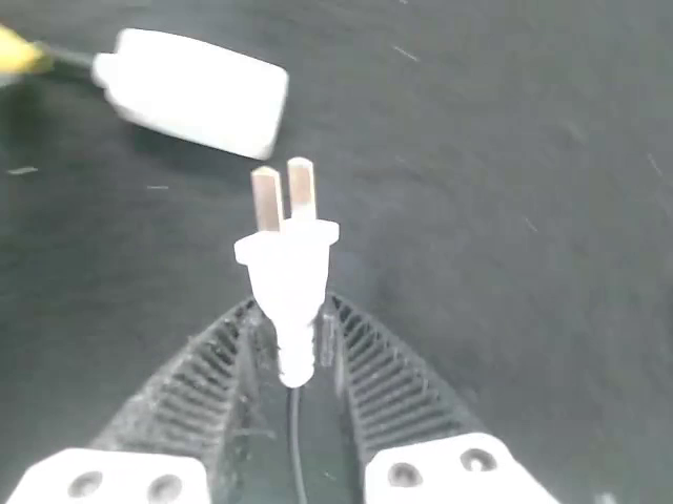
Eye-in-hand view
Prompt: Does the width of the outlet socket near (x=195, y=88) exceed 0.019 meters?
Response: Yes

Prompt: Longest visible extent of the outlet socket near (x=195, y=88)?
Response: Around 0.071 meters long.

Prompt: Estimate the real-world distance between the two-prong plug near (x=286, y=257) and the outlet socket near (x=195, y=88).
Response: Estimated: 0.080 meters.

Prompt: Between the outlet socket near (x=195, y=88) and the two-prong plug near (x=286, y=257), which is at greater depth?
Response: The outlet socket is deeper.

